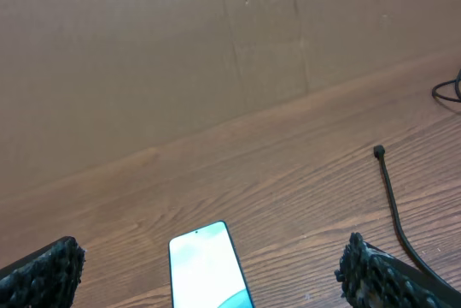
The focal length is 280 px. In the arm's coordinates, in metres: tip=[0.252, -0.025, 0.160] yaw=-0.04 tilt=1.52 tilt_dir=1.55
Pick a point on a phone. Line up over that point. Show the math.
Phone: at (204, 273)
Where the gripper would land: below the image
Error right in the image ≈ -0.056 m
Error up in the image ≈ 0.125 m
Image right, in the arm's axes = (cos(yaw), sin(yaw)) = (cos(-0.04), sin(-0.04)) = (0.999, -0.040)
Image up, in the arm's axes = (-sin(yaw), cos(yaw)) = (0.040, 0.999)
Move = error right × image right + error up × image up = -0.056 × (0.999, -0.040) + 0.125 × (0.040, 0.999) = (-0.051, 0.127) m
Target = tip + move = (0.252, -0.025) + (-0.051, 0.127) = (0.201, 0.102) m
Distance to move = √((-0.051)² + 0.127²) = 0.137 m
Lined up to begin with (within 0.02 m)? 0.137 ≥ 0.02, so no
